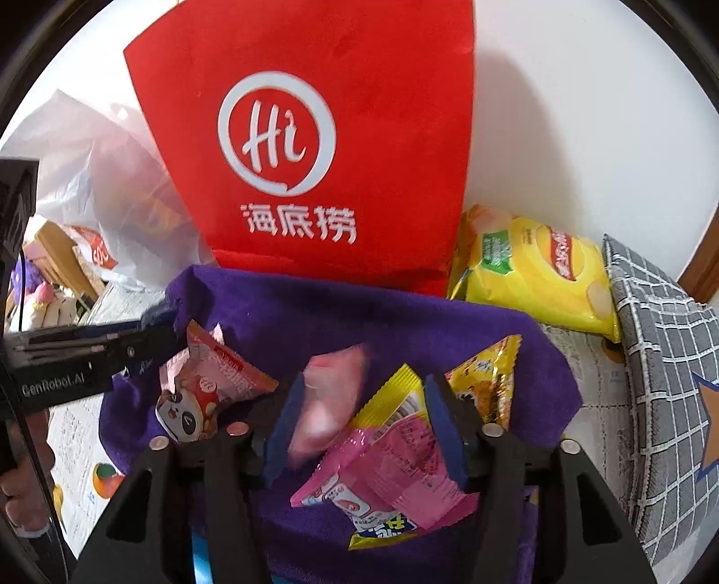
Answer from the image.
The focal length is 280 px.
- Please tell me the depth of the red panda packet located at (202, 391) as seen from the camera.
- 147 millimeters
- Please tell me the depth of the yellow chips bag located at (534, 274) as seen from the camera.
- 198 millimeters
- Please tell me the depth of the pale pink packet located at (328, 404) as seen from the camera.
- 147 millimeters
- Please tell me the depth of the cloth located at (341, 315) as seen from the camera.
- 227 millimeters
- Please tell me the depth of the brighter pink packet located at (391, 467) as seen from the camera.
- 109 millimeters
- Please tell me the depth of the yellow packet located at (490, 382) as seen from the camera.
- 124 millimeters
